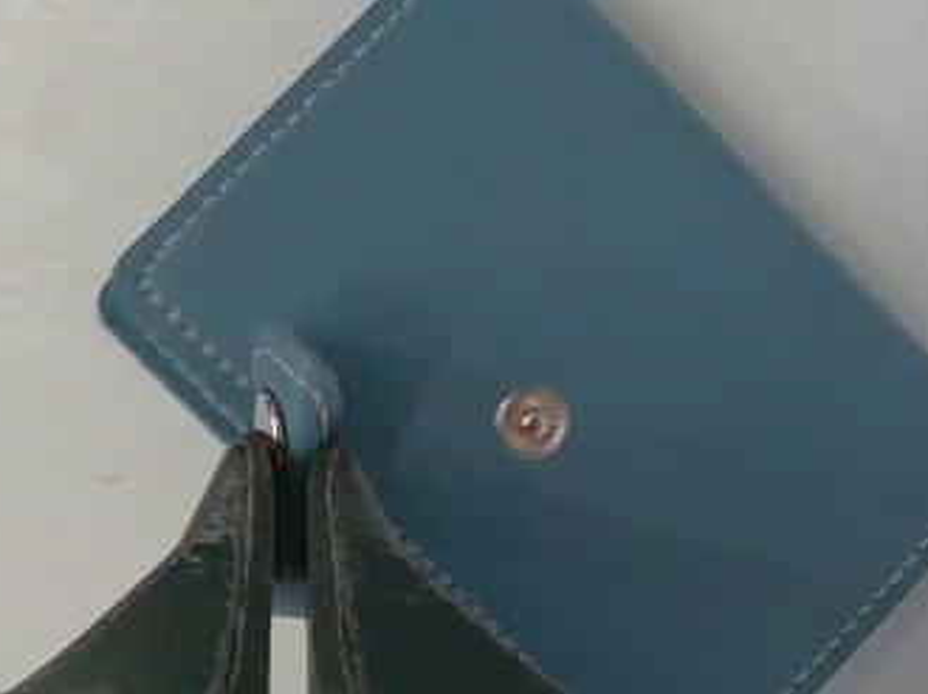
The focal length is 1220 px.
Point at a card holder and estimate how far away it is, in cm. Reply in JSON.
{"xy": [669, 447], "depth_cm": 15.9}
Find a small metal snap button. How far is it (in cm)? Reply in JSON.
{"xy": [528, 421], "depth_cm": 15.6}
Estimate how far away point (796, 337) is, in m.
0.16
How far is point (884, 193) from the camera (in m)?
0.17
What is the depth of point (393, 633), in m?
0.09
